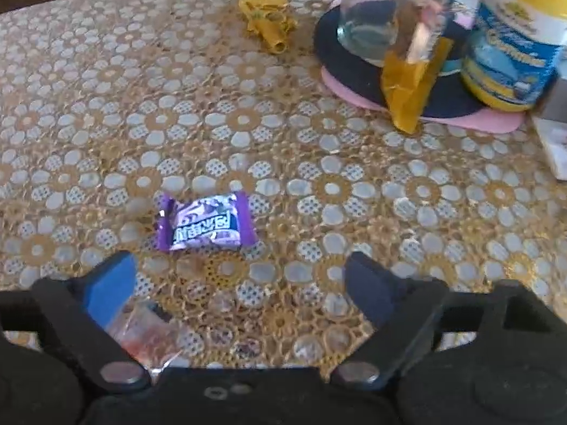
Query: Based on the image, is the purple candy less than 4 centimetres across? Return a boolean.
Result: true
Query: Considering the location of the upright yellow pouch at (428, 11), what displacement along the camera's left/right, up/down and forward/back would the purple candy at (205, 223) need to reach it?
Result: right by 10.9 centimetres, up by 10.3 centimetres, back by 0.3 centimetres
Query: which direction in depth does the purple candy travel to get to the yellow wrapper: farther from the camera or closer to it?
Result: farther
